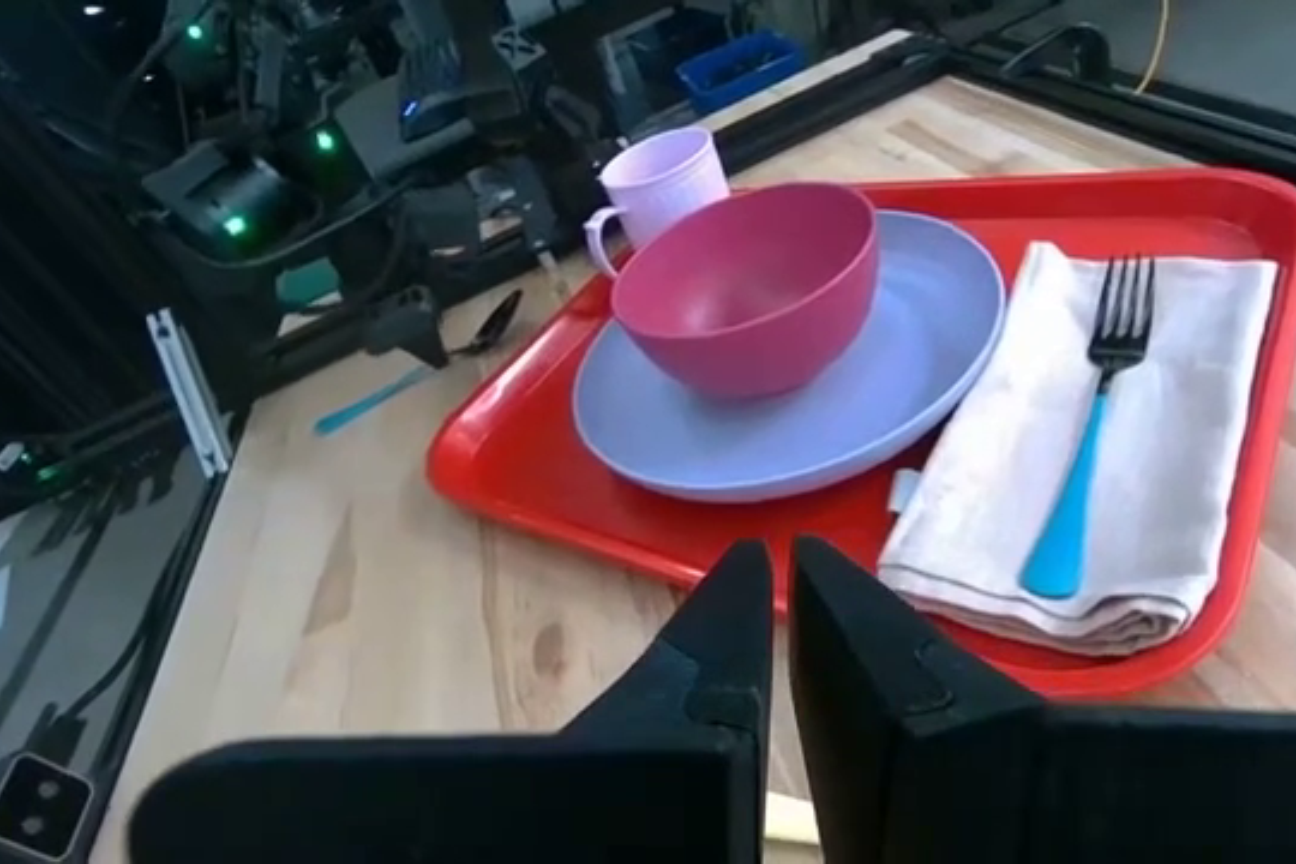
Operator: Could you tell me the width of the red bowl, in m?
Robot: roughly 0.141 m
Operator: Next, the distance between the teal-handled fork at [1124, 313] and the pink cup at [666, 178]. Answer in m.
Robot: roughly 0.297 m
